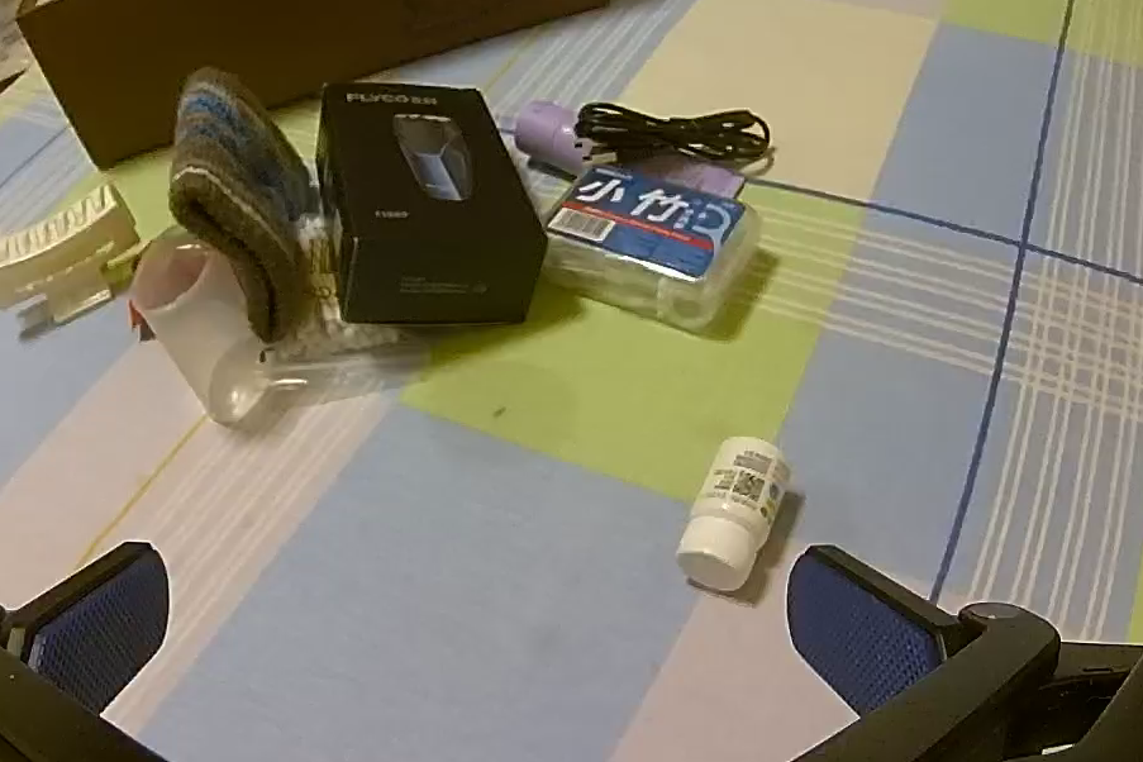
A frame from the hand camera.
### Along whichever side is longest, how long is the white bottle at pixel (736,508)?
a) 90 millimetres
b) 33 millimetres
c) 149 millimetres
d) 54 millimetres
d)

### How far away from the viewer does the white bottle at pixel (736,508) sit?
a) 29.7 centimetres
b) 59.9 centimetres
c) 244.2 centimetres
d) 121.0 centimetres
a)

